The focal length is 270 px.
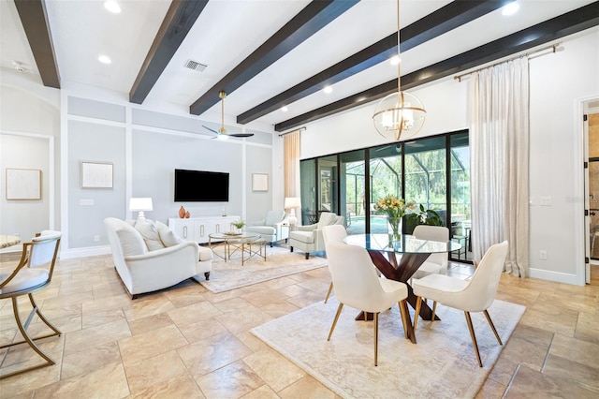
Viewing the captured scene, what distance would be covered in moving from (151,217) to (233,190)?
204cm

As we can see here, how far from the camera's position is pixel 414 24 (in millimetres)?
3133

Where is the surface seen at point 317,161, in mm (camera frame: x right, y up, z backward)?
(480, 996, -7105)

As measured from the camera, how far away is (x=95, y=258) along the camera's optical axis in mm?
5105

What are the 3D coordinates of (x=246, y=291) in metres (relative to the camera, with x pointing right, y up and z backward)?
(-0.66, -1.15, -3.37)

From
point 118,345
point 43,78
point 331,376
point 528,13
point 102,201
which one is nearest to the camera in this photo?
point 331,376

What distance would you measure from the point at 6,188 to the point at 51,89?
2527 mm

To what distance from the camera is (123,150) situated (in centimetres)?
555

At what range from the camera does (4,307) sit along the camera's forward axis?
9.56 ft

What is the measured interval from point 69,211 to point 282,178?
486 centimetres

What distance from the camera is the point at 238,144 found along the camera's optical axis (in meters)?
7.17

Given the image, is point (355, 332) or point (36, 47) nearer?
point (355, 332)

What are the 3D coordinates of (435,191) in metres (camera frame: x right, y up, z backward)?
(2.46, 0.14, -4.89)

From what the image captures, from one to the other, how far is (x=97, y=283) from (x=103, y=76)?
11.6 feet

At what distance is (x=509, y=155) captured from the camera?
386cm

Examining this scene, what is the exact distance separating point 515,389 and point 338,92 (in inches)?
195

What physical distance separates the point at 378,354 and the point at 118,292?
315 cm

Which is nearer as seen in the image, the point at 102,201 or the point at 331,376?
the point at 331,376

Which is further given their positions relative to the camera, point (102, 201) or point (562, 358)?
point (102, 201)

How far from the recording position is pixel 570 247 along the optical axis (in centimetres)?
348

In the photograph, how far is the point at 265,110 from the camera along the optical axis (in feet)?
19.7

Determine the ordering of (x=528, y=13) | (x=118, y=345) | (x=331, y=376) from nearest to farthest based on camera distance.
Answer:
1. (x=331, y=376)
2. (x=118, y=345)
3. (x=528, y=13)

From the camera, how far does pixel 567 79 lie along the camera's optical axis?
346cm
